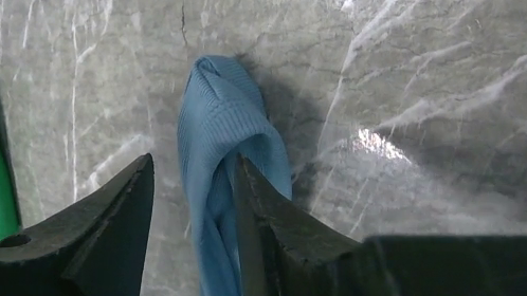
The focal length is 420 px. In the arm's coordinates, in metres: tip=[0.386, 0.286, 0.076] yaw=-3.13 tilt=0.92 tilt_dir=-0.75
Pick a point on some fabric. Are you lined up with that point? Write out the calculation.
Fabric: pixel (223, 124)
Where the gripper would land if lowered straight down: (227, 151)
Gap right in the image ≈ -0.003 m
Gap up in the image ≈ 0.010 m
Image right, in the arm's axes = (cos(yaw), sin(yaw)) = (cos(-3.13), sin(-3.13)) = (-1.000, -0.012)
Image up, in the arm's axes = (-sin(yaw), cos(yaw)) = (0.012, -1.000)
Move = gap right · image right + gap up · image up = -0.003 · (-1.000, -0.012) + 0.010 · (0.012, -1.000) = (0.003, -0.010) m
Target = tip + move = (0.386, 0.286) + (0.003, -0.010) = (0.389, 0.276) m
Length of the move = √(0.003² + (-0.010)²) = 0.010 m
Lined up (within 0.02 m)? 0.010 < 0.02, so yes
